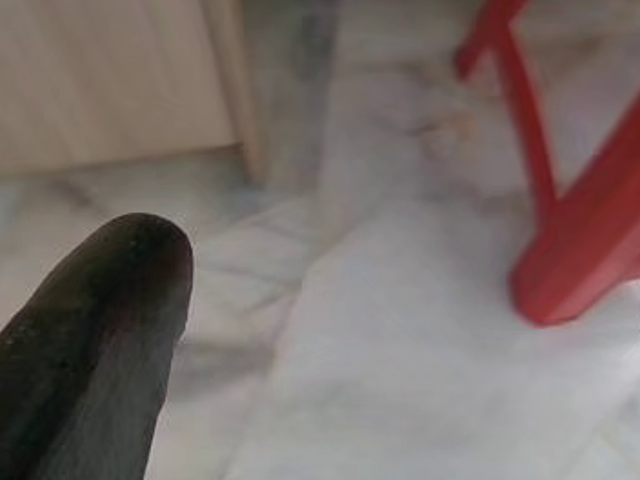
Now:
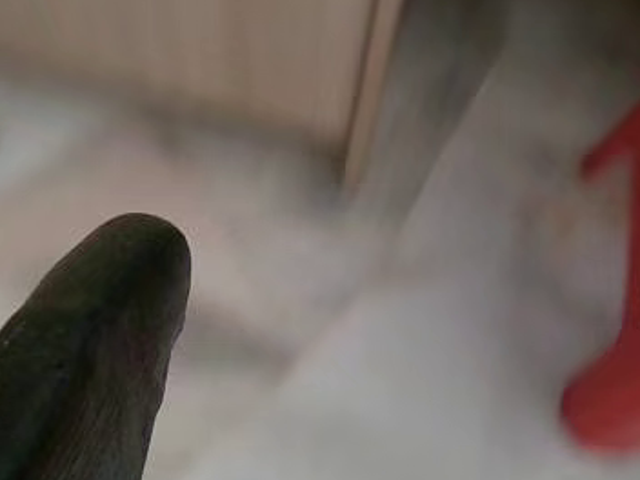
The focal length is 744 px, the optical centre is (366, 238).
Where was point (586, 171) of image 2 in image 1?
[462, 73]
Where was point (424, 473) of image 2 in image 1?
[420, 400]
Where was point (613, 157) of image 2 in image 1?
[481, 53]
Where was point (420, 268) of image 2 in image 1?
[349, 223]
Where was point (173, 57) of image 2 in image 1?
[51, 137]
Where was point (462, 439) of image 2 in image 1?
[441, 358]
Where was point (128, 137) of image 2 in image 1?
[38, 210]
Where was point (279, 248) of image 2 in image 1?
[219, 257]
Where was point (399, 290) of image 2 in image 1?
[338, 251]
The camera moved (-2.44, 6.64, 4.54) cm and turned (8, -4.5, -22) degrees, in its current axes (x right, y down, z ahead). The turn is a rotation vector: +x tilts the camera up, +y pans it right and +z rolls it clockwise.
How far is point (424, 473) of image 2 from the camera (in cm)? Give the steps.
Match in image 1: (420, 400)
Lens distortion: small
Without the rotation = (420, 400) rotated by (-8, 4.5, 22) degrees = (393, 532)
Parallax in y = 532 − 473 = 59 px
Pixels from centre = 532 − 238 = 294 px
Depth = (focal length × move down − pixels from centre × move ahead) ÷ parallax = (744 × 6.64 − 294 × 4.54) ÷ 59 = (4940.16 − 1334.76) ÷ 59 = 3605.4 ÷ 59 = 61.1 cm
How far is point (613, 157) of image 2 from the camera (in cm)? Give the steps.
Match in image 1: (481, 53)
Lens distortion: small
Without the rotation = (481, 53) rotated by (-8, 4.5, 22) degrees = (579, 222)
Parallax in y = 222 − 157 = 65 px
Pixels from centre = 222 − 238 = -16 px
Depth = (focal length × move down − pixels from centre × move ahead) ÷ parallax = (744 × 6.64 − (-16) × 4.54) ÷ 65 = (4940.16 − (-72.64)) ÷ 65 = 5012.8 ÷ 65 = 77.1 cm
